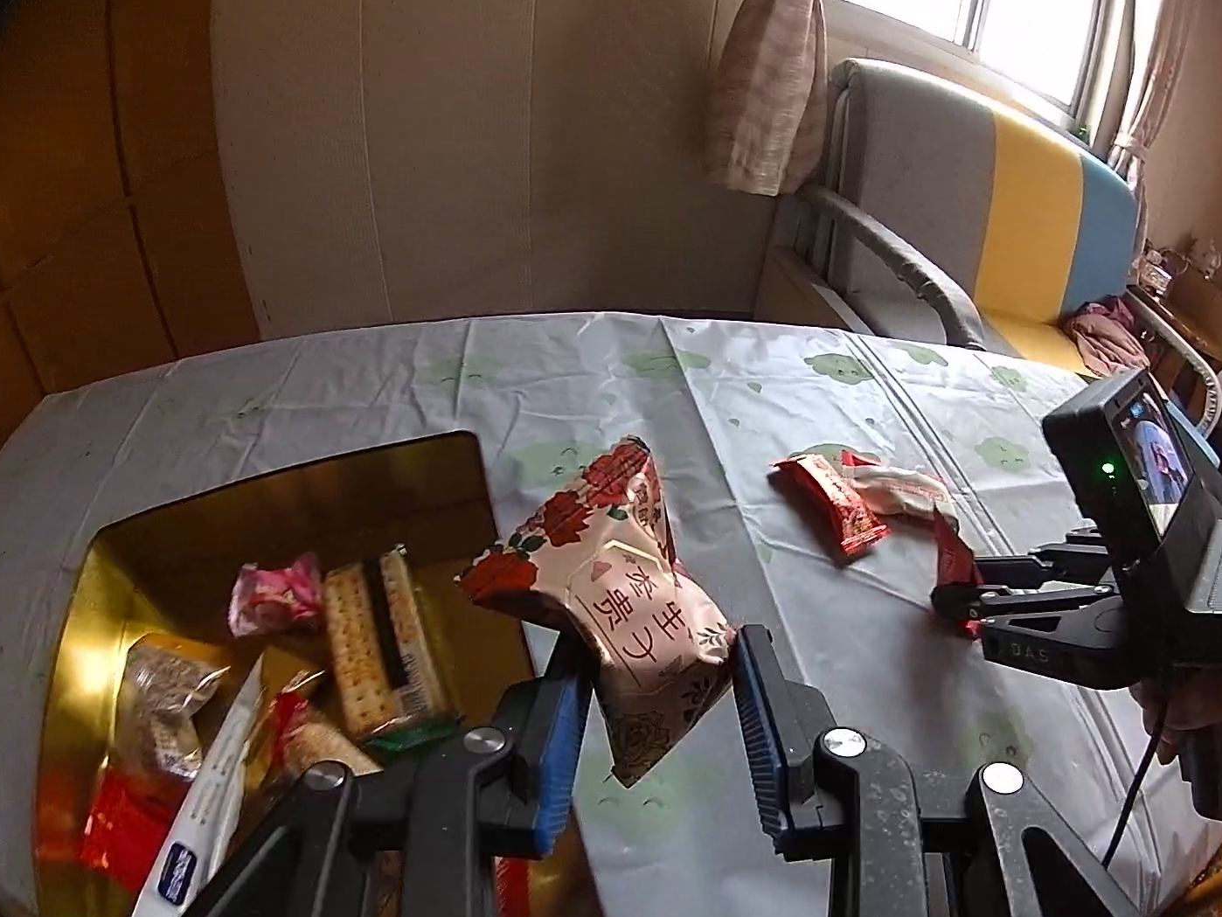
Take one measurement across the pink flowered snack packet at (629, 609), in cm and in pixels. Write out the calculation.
Physical size ≈ 6.0 cm
Edges: (543, 504), (710, 707)
Apparent size = √((710 − 543)² + (707 − 504)²) = 263 px
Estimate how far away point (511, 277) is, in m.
1.265
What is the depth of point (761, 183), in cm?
96.9
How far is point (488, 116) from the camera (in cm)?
94.4
